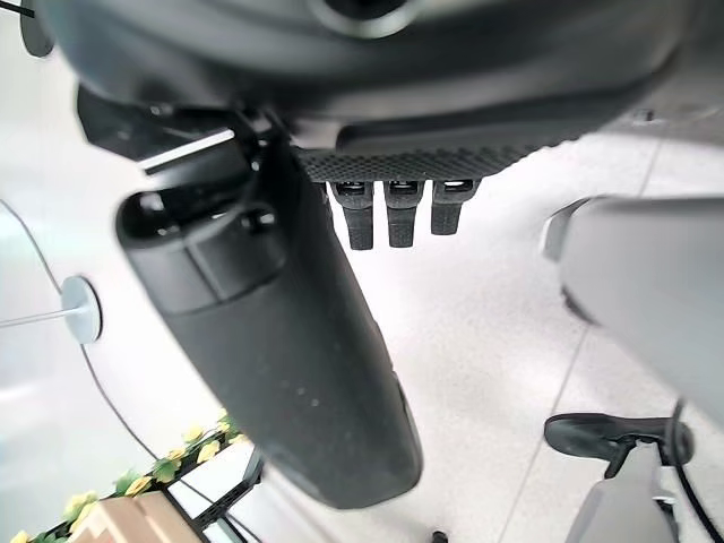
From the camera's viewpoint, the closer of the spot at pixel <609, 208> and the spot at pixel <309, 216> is the spot at pixel <309, 216>.
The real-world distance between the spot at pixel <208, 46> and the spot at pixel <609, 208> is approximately 8 in.
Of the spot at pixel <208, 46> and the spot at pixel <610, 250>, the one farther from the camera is the spot at pixel <610, 250>.
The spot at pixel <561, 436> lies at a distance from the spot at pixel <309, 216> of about 25 in.
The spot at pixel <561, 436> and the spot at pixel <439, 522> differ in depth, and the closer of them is the spot at pixel <561, 436>.
